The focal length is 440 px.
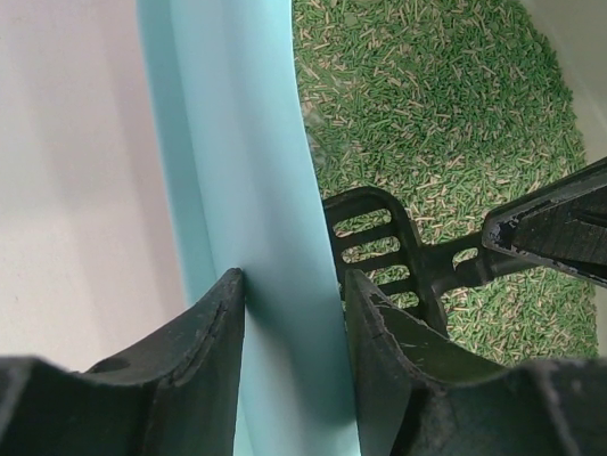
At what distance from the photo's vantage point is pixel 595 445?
3.1cm

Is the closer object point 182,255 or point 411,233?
point 182,255

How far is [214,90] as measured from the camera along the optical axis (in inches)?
5.43

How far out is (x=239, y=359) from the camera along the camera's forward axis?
0.123 metres

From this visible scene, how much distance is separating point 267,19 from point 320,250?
0.063 meters

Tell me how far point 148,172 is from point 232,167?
0.139m

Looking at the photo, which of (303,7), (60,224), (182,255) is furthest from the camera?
(303,7)

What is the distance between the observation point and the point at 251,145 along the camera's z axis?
12.3 centimetres

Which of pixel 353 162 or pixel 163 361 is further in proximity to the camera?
pixel 353 162

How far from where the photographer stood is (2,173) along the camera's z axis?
0.233 meters

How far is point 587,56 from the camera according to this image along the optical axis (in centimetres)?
33.4

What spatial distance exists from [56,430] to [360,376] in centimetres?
8.3

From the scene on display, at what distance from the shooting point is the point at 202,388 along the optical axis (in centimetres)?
7.7

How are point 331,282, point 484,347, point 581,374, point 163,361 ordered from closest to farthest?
1. point 581,374
2. point 163,361
3. point 331,282
4. point 484,347

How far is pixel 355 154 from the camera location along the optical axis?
11.58 inches

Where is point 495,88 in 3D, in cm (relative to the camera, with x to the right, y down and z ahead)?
(13.8, -10.0, 31.6)

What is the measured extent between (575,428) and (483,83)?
1.063 ft

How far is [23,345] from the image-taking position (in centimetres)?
23.5

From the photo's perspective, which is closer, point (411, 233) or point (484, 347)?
point (411, 233)

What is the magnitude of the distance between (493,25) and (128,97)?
0.261m

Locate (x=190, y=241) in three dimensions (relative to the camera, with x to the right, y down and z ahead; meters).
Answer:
(-0.044, 0.005, 0.174)

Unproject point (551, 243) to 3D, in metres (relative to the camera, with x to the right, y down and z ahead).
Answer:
(0.101, 0.006, 0.180)

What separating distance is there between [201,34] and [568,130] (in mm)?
308
